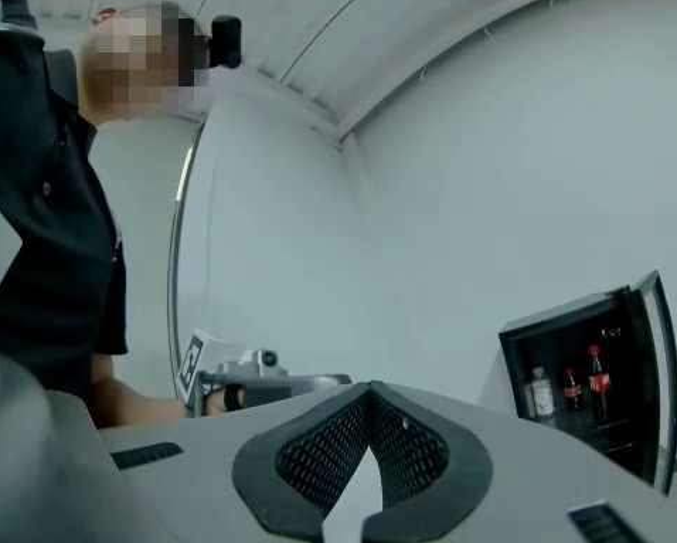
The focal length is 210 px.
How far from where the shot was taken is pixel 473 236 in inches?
36.25

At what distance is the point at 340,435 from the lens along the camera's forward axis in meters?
0.08

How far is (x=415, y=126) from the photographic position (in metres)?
1.22

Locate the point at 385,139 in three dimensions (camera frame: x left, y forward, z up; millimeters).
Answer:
(-324, 1391, 960)

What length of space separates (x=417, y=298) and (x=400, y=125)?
1205 millimetres

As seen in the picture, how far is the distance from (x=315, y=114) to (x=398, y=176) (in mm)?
817

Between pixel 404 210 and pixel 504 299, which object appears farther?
pixel 404 210

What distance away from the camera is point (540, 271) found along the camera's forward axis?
26.92 inches

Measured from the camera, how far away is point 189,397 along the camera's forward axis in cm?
20.8

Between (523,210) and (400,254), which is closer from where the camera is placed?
(523,210)

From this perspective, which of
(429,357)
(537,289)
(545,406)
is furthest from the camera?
(429,357)

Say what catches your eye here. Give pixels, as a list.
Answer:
- fridge (589, 370)

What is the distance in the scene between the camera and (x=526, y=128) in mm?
730

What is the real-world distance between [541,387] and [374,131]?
6.055 ft

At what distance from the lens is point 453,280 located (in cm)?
96.9

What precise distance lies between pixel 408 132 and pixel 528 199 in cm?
89.5

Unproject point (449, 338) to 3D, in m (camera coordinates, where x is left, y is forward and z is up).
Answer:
(-0.545, 0.940, -0.330)

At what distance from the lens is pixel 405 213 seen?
121.3 cm
